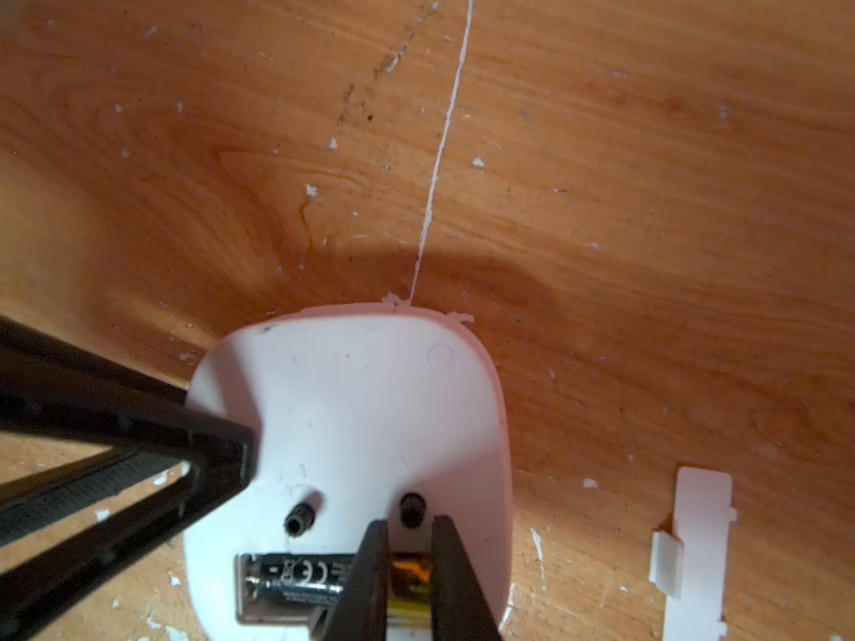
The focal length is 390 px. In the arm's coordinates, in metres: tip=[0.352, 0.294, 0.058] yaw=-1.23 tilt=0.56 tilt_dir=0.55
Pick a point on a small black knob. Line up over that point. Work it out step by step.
Small black knob: at (413, 507)
Going straight down, the gripper lands at: (416, 532)
Offset right in the image ≈ -0.001 m
Offset up in the image ≈ 0.006 m
Image right, in the arm's axes = (cos(yaw), sin(yaw)) = (cos(-1.23), sin(-1.23)) = (0.334, -0.942)
Image up, in the arm's axes = (-sin(yaw), cos(yaw)) = (0.942, 0.334)
Move = offset right × image right + offset up × image up = -0.001 × (0.334, -0.942) + 0.006 × (0.942, 0.334) = (0.005, 0.003) m
Goal = tip + move = (0.352, 0.294) + (0.005, 0.003) = (0.357, 0.297) m
Distance to move = √(0.005² + 0.003²) = 0.006 m
Already lined up (within 0.02 m)? 0.006 < 0.02, so yes
